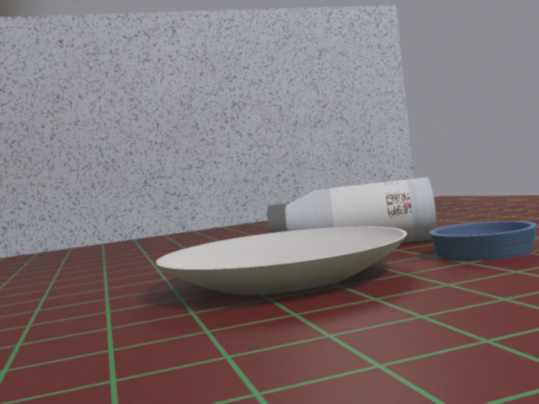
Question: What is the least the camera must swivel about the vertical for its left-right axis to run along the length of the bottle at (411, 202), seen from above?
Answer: around 7 degrees

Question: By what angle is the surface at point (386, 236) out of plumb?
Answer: around 49 degrees

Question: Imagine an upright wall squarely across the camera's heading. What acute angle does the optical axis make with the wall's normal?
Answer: around 3 degrees

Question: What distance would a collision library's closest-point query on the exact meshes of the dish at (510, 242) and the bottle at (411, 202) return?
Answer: around 1.0 inches

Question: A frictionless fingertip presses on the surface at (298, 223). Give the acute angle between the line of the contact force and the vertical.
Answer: around 87 degrees

